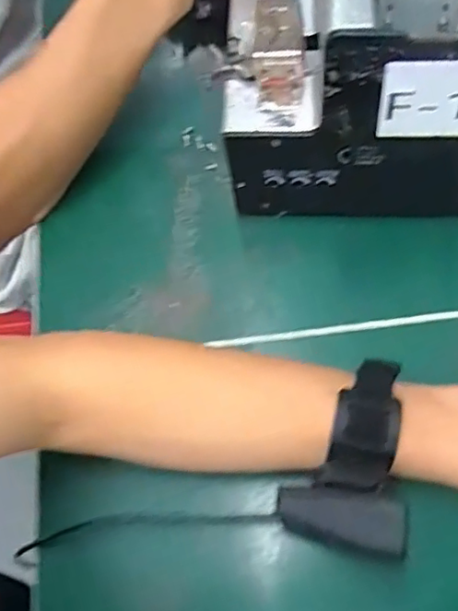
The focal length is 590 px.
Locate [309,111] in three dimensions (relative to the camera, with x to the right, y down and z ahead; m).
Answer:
(0.048, -0.110, 0.351)

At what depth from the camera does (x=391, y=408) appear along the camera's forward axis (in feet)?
0.973

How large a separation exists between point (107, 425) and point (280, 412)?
0.089 m

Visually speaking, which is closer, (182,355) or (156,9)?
(182,355)

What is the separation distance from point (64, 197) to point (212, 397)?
0.204 metres

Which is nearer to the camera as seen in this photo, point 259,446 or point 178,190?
point 259,446

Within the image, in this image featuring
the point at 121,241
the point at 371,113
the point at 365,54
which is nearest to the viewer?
the point at 365,54

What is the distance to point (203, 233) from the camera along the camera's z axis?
417 mm

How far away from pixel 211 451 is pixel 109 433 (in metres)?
0.054

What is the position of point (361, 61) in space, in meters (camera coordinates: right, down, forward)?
(0.066, -0.117, 0.296)

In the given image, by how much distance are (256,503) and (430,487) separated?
0.330 ft

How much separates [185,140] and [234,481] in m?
0.254

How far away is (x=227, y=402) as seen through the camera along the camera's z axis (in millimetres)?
307

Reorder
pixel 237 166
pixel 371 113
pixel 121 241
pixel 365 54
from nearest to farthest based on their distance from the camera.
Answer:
1. pixel 365 54
2. pixel 371 113
3. pixel 237 166
4. pixel 121 241

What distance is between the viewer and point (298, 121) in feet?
1.141

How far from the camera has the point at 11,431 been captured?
29.0 cm

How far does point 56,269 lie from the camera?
39.9cm

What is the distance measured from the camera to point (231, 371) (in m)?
0.313

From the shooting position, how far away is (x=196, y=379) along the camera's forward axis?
1.016 ft

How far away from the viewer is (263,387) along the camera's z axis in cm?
30.9

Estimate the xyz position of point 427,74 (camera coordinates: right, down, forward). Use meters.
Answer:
(0.099, -0.113, 0.297)

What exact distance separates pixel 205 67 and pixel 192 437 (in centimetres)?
30.7

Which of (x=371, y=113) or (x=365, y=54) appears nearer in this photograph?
(x=365, y=54)
